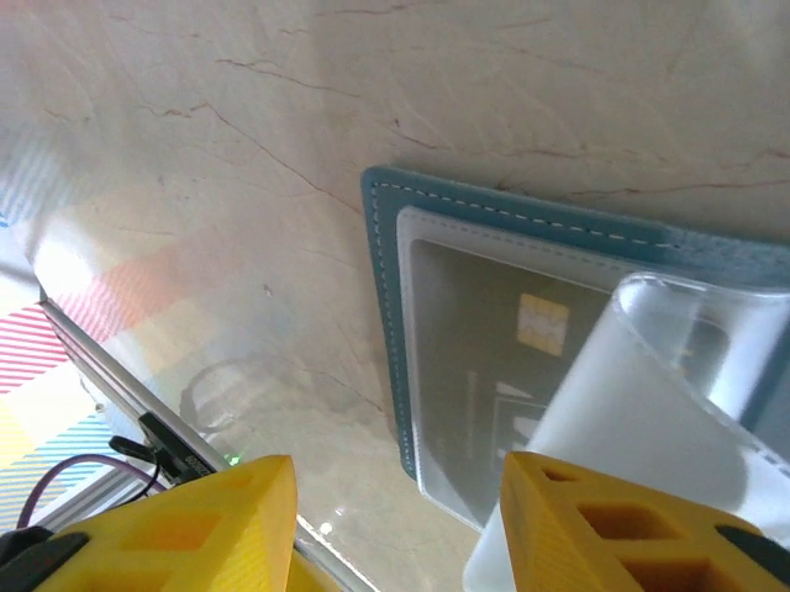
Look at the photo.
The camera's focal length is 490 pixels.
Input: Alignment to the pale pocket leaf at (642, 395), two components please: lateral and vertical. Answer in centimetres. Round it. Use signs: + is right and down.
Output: [4, -3]
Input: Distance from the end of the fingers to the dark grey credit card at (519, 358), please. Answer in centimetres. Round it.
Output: 3
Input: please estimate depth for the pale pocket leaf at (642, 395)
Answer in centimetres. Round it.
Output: 7
